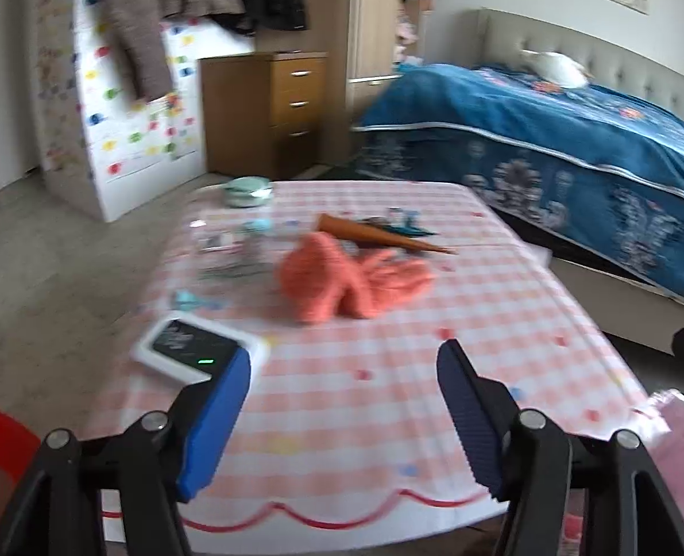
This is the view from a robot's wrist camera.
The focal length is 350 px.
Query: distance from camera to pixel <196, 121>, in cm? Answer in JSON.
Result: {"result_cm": 145.1}
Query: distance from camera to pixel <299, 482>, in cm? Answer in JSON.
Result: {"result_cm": 17.7}
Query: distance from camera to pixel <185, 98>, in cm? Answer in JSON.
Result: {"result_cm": 134.1}
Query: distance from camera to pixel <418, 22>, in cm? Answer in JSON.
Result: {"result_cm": 198.9}
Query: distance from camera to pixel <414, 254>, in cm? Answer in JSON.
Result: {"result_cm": 37.3}
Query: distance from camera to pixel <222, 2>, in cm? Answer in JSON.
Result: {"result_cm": 110.0}
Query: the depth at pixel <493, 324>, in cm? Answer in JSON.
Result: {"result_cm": 29.0}
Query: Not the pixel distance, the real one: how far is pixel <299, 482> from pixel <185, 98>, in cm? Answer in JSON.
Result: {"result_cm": 163.5}
